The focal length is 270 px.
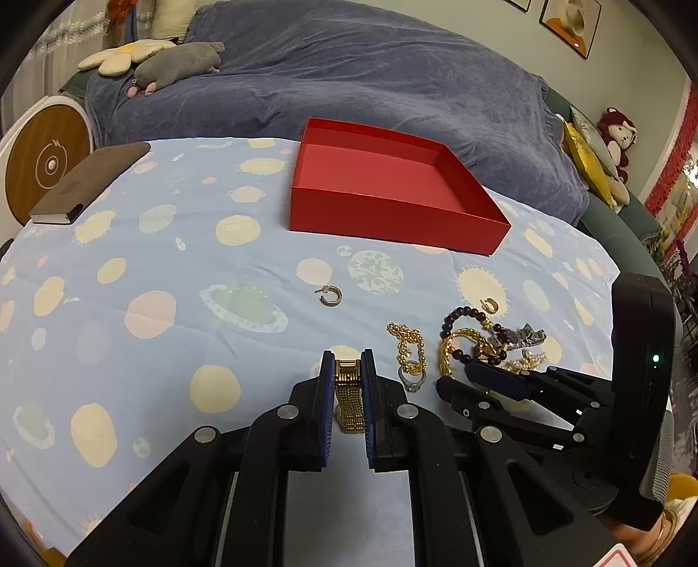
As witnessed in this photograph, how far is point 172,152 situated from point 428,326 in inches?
17.39

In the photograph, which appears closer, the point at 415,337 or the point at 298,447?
the point at 298,447

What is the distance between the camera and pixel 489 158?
78.6 cm

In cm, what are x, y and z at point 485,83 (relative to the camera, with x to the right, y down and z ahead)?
(68.9, -107.6, 93.8)

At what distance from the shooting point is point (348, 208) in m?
0.238

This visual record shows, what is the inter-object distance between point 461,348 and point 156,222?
1.053ft

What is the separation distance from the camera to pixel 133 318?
0.159 metres

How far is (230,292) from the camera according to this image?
19.5 cm

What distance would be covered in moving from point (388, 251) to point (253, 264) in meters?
0.129

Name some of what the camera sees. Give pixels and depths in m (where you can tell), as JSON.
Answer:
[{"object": "gold watch", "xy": [349, 395], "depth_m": 0.120}, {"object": "tablecloth", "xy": [131, 284], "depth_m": 0.176}, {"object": "blue blanket", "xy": [349, 79], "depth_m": 0.864}, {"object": "brown notebook", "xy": [92, 183]}]

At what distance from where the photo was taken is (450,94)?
3.043 ft

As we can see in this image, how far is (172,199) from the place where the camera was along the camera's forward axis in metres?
0.250

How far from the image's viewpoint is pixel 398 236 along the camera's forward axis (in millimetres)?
269

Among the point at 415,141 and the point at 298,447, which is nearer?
the point at 298,447

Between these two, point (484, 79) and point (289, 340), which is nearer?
point (289, 340)

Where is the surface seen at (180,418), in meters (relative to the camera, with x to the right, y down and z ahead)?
(-0.105, 0.077, 0.129)

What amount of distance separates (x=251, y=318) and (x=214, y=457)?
0.137 meters

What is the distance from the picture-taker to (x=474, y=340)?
0.710 feet
